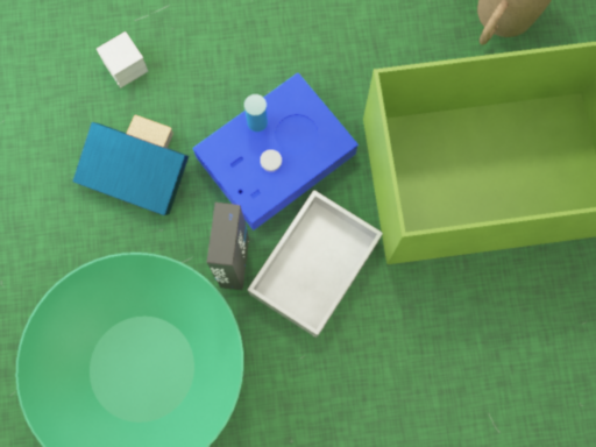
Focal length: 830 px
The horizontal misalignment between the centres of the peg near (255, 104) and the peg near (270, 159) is 56mm.
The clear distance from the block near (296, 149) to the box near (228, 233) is 12mm.
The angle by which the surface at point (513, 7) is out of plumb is 2 deg.
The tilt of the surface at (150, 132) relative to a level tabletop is 0 deg.
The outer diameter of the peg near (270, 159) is 26mm.
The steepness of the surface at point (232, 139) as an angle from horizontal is 0 deg.
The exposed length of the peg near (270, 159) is 9mm.
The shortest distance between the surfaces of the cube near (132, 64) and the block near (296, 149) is 138mm.
